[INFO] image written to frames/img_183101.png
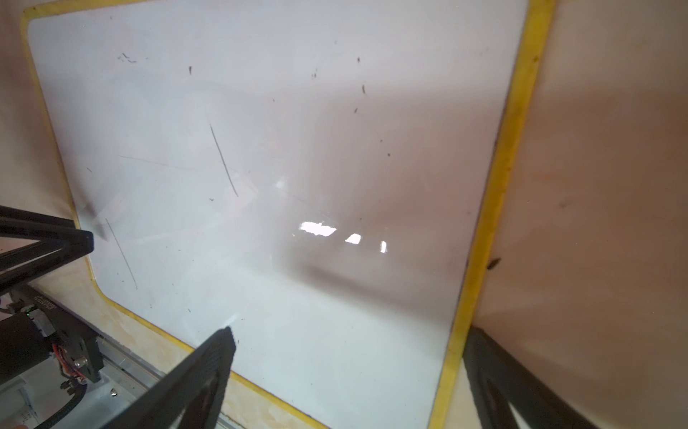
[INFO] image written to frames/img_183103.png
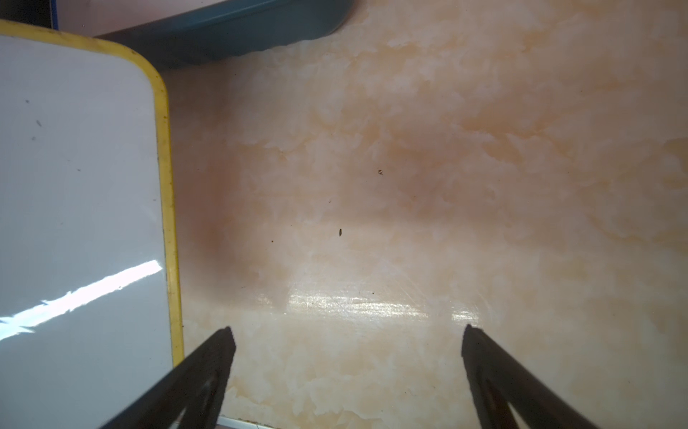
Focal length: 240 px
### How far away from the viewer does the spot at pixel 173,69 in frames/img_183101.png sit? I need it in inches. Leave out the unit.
5

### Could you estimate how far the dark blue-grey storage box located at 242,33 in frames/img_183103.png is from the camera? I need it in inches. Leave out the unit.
8

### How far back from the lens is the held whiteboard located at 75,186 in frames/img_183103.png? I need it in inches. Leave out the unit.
4

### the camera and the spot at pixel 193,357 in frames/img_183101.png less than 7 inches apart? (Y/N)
Y

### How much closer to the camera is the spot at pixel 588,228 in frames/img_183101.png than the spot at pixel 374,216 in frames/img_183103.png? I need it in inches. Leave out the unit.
5

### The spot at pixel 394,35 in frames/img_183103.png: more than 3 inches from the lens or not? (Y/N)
Y

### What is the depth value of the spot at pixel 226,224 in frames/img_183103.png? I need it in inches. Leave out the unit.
9

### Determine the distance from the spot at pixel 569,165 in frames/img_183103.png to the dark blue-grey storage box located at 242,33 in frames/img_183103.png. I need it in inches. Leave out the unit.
10

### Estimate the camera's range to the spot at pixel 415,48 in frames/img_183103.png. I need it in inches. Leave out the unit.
7

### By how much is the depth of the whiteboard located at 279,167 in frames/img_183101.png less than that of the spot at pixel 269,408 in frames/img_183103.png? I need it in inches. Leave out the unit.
5

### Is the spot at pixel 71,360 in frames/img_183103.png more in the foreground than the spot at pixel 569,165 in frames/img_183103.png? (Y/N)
Y

